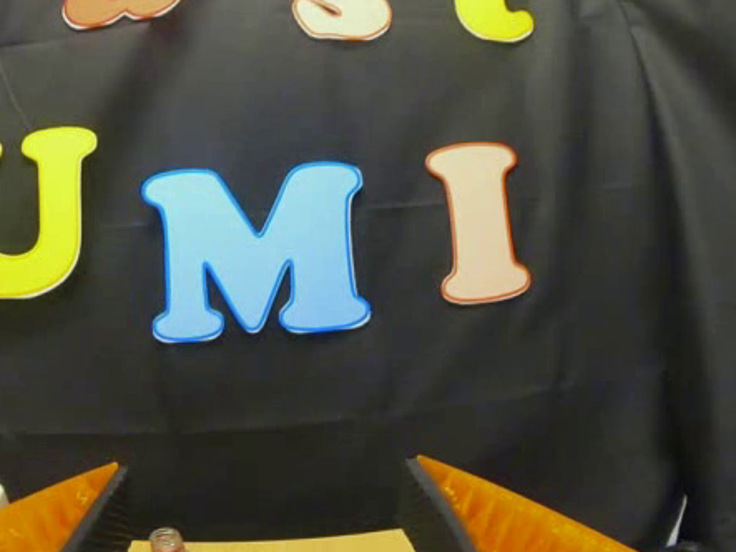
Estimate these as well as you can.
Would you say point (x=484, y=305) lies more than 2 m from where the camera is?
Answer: No
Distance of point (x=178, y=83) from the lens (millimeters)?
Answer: I'd estimate 767 mm.
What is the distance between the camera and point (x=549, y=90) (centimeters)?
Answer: 92.2 cm, roughly.
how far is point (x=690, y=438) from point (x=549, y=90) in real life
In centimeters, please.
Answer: My estimate is 78.4 cm.
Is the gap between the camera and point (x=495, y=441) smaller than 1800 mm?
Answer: Yes
